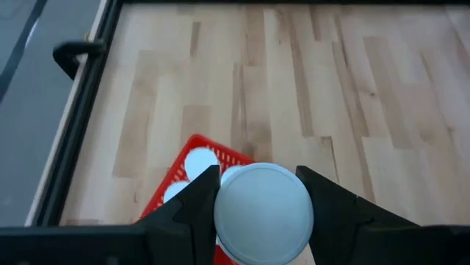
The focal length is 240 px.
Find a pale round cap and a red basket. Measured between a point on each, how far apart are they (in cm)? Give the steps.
Pale round cap: at (263, 209), depth ≈ 8.2 cm
Red basket: at (230, 157), depth ≈ 27.3 cm
Offset in the image plane ≈ 1.6 cm
Depth offset = 27.3 − 8.2 = 19.1 cm
Straight-line distance = √(offset in the image plane² + depth offset²) = √(1.6² + 19.1²) = 19.2 cm
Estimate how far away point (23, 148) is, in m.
1.24
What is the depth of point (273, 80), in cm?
38.5
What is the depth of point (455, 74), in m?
0.39
